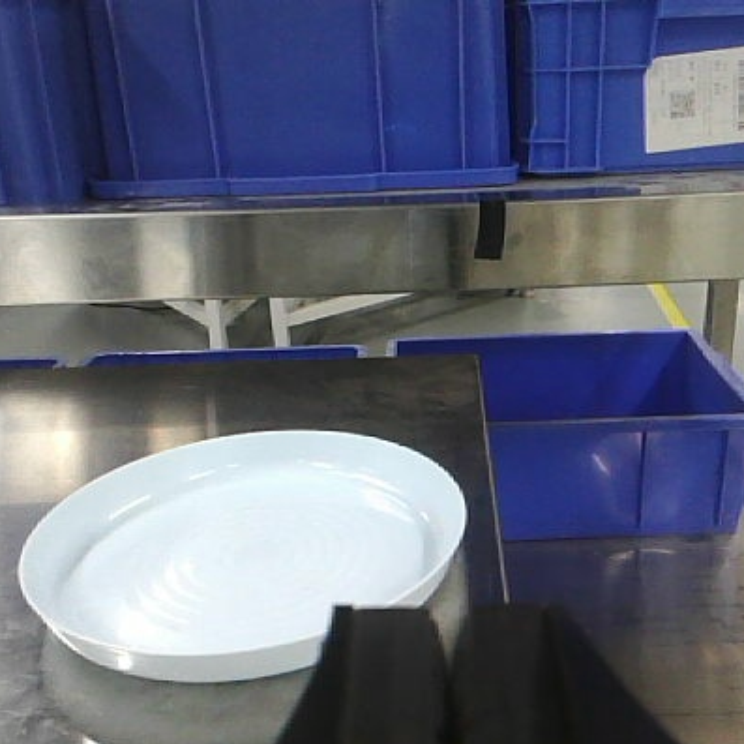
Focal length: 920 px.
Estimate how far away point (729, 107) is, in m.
0.755
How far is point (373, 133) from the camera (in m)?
0.749
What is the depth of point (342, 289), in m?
0.611
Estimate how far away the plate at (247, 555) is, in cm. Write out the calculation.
Physical size ≈ 17.5 cm
Edge pixels: (24, 595), (463, 517)
Size in pixels = √((463 − 24)² + (595 − 517)²) = 446 px
Depth = focal length × physical size ÷ size in pixels = 920 × 17.5 ÷ 446 = 36.1 cm
